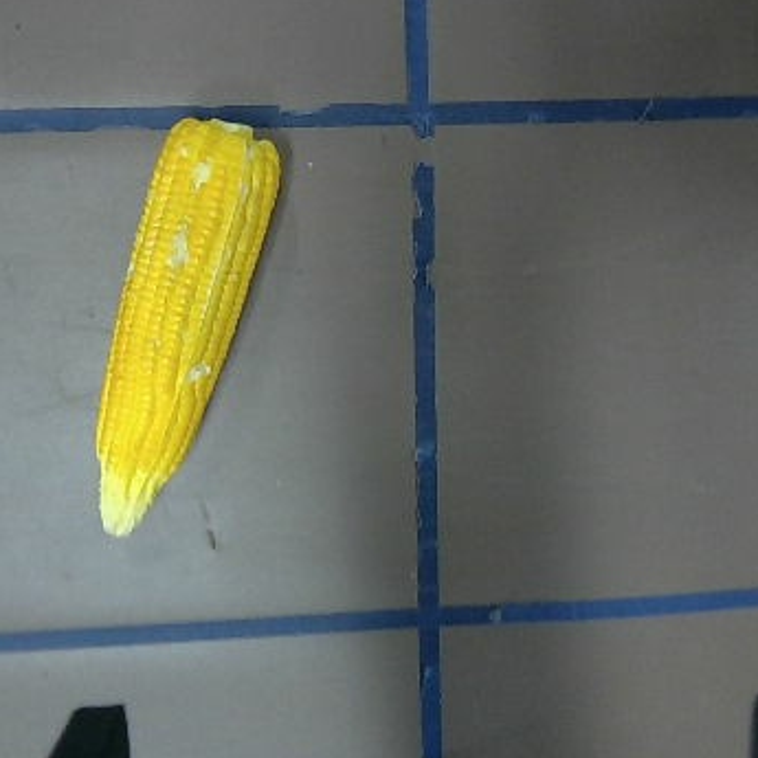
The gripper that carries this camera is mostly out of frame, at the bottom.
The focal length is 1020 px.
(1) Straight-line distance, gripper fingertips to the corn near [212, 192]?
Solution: roughly 27.7 centimeters
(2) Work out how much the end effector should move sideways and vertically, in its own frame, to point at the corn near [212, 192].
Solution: left by 6.8 centimeters, up by 9.7 centimeters
